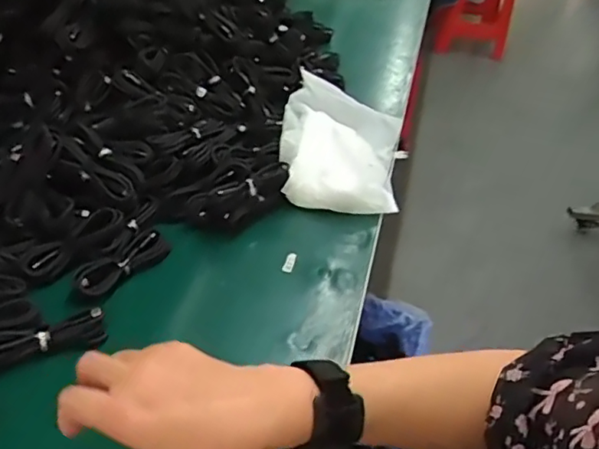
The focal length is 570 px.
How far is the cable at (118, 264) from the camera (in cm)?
57.6
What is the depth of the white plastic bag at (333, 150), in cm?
77.1
